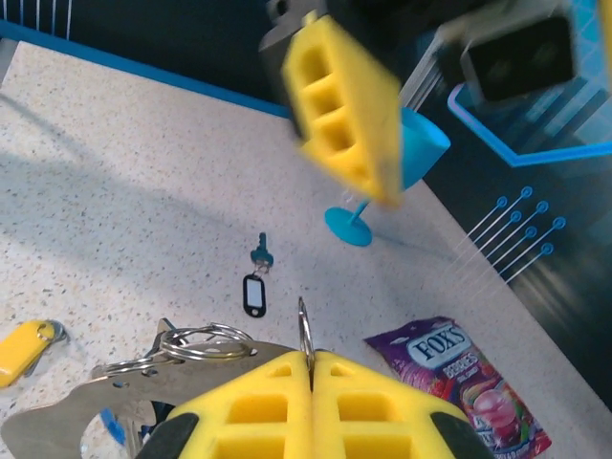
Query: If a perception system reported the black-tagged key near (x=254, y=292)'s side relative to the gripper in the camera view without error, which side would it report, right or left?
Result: Left
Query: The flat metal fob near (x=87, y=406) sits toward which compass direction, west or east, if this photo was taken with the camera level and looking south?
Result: East
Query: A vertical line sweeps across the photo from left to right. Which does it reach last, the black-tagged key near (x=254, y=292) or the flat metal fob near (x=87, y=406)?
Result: The black-tagged key
